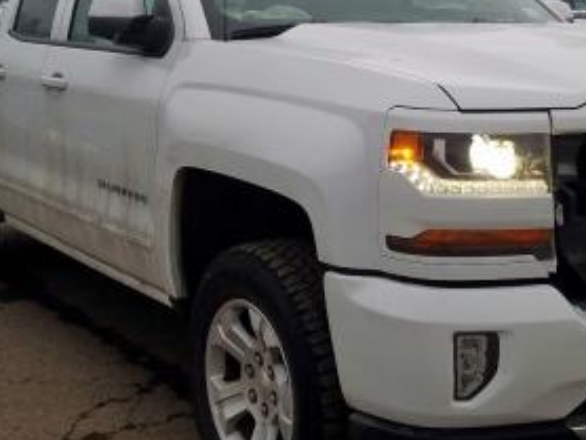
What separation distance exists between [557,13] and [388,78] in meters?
2.08

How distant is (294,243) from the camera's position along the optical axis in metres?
3.21

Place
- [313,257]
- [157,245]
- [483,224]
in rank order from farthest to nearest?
[157,245] > [313,257] > [483,224]

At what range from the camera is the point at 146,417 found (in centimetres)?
427

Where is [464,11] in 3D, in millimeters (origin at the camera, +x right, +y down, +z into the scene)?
(677, -823, 4226)

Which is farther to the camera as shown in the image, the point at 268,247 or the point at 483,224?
the point at 268,247

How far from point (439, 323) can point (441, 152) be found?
41 cm

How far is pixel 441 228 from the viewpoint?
2647mm

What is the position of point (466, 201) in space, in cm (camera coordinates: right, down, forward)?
(42, -5, 263)

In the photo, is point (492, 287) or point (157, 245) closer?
point (492, 287)

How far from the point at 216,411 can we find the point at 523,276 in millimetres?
1247

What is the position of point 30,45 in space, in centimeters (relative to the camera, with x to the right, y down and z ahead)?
(-116, -78, 494)

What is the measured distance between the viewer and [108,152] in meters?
4.07

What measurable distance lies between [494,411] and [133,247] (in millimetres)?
1705

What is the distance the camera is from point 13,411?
4372mm

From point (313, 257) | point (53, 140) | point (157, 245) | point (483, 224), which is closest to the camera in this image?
point (483, 224)

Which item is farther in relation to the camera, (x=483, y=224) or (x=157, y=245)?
(x=157, y=245)

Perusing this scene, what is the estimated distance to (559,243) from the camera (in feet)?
9.08

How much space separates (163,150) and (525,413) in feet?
5.04

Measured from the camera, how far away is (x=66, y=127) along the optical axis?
4.43 meters

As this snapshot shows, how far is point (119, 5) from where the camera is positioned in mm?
3645

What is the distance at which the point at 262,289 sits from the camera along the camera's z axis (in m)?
3.13

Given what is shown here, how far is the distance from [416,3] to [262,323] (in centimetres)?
156
